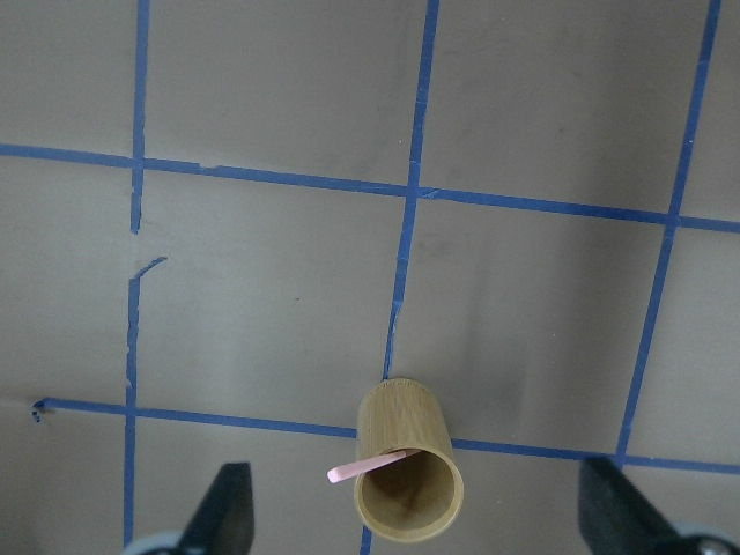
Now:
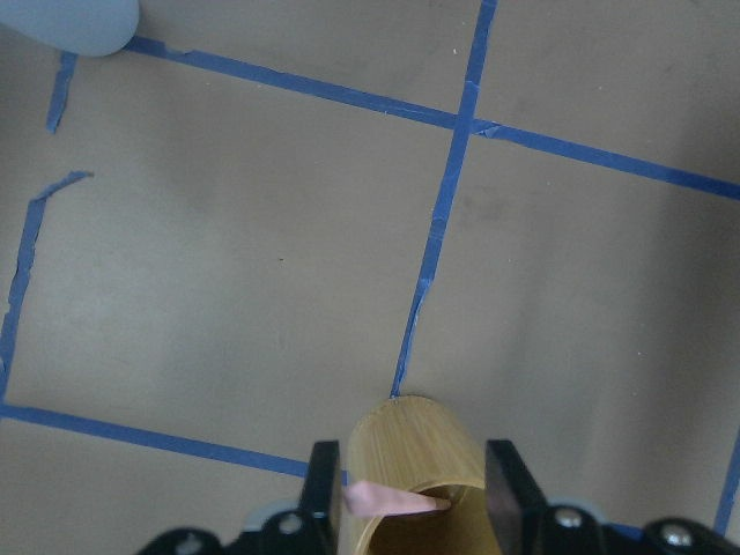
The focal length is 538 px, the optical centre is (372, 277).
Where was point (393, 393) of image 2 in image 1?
[384, 378]
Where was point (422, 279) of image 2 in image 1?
[395, 301]
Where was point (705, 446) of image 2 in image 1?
[609, 393]
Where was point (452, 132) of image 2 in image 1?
[404, 198]
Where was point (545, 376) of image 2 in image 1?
[488, 357]
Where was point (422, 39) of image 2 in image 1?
[375, 136]
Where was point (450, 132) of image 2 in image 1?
[403, 198]
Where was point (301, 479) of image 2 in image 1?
[329, 436]
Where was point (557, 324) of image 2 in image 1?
[493, 321]
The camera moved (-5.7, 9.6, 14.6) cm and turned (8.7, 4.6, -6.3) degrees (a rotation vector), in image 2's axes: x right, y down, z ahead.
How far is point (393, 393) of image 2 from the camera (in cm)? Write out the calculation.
Same point in image 1: (384, 378)
Lens distortion: small
Corrected for the turn = (384, 378) rotated by (-8.7, -4.6, 6.3) degrees = (324, 464)
Parallax in y = 464 - 393 = 71 px
Pixels from centre = 464 - 277 = 187 px
Depth = (focal length × move down - pixels from centre × move ahead) / parallax = (538 × 9.6 - 187 × 14.6) / 71 = (5164.8 - 2730.2) / 71 = 2434.6 / 71 = 34.3 cm
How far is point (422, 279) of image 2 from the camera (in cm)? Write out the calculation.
Same point in image 1: (395, 301)
Lens distortion: small
Corrected for the turn = (395, 301) rotated by (-8.7, -4.6, 6.3) degrees = (344, 384)
Parallax in y = 384 - 279 = 105 px
Pixels from centre = 384 - 277 = 107 px
Depth = (focal length × move down - pixels from centre × move ahead) / parallax = (538 × 9.6 - 107 × 14.6) / 105 = (5164.8 - 1562.2) / 105 = 3602.6 / 105 = 34.3 cm
